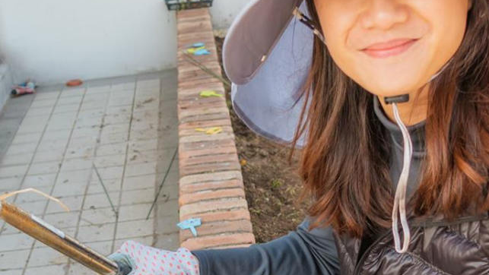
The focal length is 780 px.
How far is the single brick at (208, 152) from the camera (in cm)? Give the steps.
Opposite edges: (178, 155), (236, 152)
True size ~ 24.7 cm
Size in the image = sqrt((236 - 178)**2 + (155 - 152)**2) = 58 px
Distance from the camera = focal length * true size / size in the image = 780 * 24.7 / 58 = 332.2 cm
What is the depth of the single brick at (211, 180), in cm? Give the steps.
Opposite edges: (179, 184), (242, 177)
True size ~ 24.8 cm
Size in the image = sqrt((242 - 179)**2 + (184 - 177)**2) = 63 px
Distance from the camera = focal length * true size / size in the image = 780 * 24.8 / 63 = 307.0 cm
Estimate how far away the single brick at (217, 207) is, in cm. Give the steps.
Opposite edges: (179, 213), (247, 202)
True size ~ 25.3 cm
Size in the image = sqrt((247 - 179)**2 + (213 - 202)**2) = 69 px
Distance from the camera = focal length * true size / size in the image = 780 * 25.3 / 69 = 286.0 cm
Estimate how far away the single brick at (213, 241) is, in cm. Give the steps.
Opposite edges: (180, 244), (254, 238)
True size ~ 24.4 cm
Size in the image = sqrt((254 - 180)**2 + (244 - 238)**2) = 74 px
Distance from the camera = focal length * true size / size in the image = 780 * 24.4 / 74 = 257.2 cm
